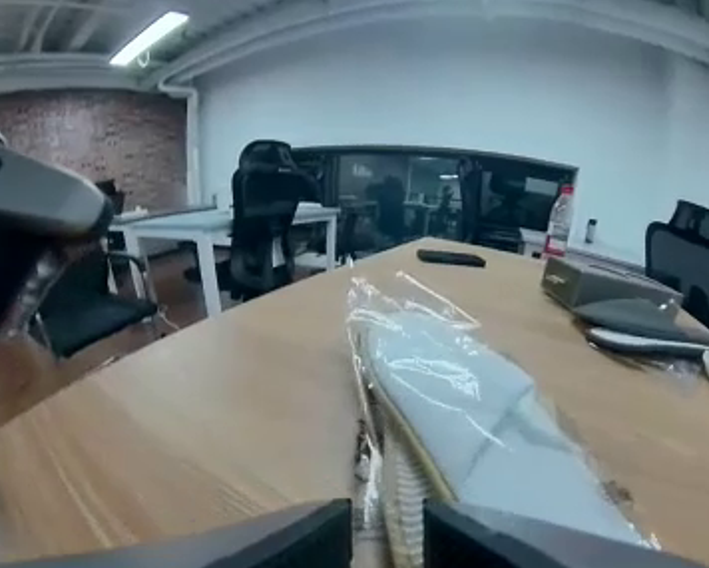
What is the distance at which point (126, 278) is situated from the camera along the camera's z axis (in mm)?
2950

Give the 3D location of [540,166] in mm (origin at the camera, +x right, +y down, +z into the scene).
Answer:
(1614, -1129, 2424)

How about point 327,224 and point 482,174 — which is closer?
point 327,224

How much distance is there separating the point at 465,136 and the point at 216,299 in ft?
8.135

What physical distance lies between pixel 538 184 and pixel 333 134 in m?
2.086

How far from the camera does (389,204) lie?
3.223 meters

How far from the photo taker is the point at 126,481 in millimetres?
122

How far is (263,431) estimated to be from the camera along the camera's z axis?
16.7 cm

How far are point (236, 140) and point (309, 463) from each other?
14.478 ft

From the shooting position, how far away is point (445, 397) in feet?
0.507

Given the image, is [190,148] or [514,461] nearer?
[514,461]

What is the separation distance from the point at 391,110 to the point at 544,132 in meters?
1.407

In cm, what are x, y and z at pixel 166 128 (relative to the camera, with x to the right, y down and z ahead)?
(-243.7, -211.7, 361.9)

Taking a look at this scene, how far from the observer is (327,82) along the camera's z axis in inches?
120.07

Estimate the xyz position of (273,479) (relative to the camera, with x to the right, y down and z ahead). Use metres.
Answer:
(-0.045, 0.099, 0.133)

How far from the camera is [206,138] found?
13.191ft

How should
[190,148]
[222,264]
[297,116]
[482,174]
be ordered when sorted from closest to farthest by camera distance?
[222,264], [482,174], [297,116], [190,148]

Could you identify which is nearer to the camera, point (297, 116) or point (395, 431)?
point (395, 431)

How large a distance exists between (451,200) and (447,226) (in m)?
0.259

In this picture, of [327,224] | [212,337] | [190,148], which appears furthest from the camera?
[190,148]

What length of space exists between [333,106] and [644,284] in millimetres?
3358

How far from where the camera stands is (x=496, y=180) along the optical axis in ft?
8.694

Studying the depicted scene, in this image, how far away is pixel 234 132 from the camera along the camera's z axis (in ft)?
12.390
